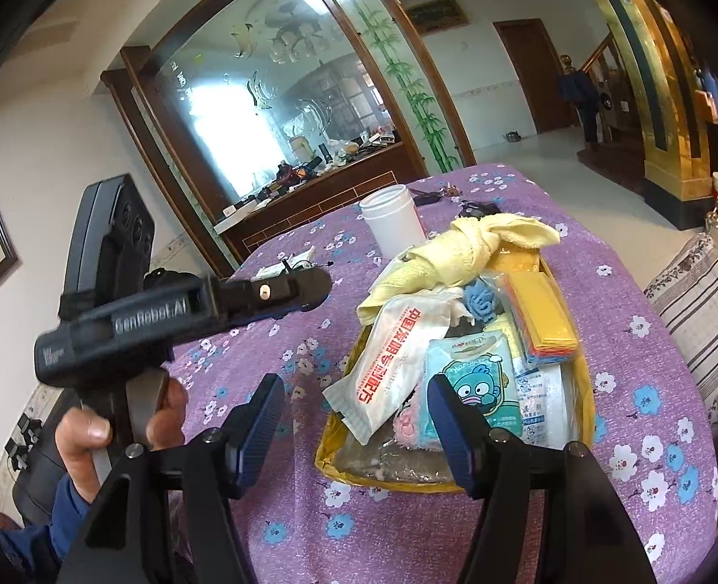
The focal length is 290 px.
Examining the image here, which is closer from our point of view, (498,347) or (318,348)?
(498,347)

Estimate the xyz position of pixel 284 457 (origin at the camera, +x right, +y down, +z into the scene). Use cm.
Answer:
(-7.3, 16.2, 24.0)

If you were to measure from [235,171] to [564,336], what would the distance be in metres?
1.919

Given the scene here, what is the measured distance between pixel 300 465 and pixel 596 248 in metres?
0.406

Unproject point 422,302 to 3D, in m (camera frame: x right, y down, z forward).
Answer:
(0.045, 0.007, 0.201)

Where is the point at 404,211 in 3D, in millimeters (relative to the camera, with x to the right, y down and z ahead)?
(69, -122, 422)

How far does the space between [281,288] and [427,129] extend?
146.8cm

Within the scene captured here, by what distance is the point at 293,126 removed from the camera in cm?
137.6

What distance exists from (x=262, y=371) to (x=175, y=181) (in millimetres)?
1855

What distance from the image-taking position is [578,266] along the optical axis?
0.254 m

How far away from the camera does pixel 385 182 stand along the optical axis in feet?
4.348

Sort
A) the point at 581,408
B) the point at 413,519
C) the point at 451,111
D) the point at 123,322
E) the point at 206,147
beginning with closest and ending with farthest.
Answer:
the point at 123,322 < the point at 581,408 < the point at 413,519 < the point at 451,111 < the point at 206,147

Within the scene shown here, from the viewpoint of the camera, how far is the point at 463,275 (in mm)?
215

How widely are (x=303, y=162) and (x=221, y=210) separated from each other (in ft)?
2.061

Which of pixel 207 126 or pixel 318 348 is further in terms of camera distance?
pixel 207 126

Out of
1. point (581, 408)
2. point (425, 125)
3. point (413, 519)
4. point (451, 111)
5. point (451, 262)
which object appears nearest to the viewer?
point (581, 408)

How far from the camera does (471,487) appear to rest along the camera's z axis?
63 millimetres

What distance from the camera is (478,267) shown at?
0.213 meters

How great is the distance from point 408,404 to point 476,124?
15.568 feet

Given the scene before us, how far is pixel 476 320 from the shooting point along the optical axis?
22.2 cm

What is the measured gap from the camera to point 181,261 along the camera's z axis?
5.898ft

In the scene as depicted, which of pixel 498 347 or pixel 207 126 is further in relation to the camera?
pixel 207 126

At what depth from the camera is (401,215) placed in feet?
1.390
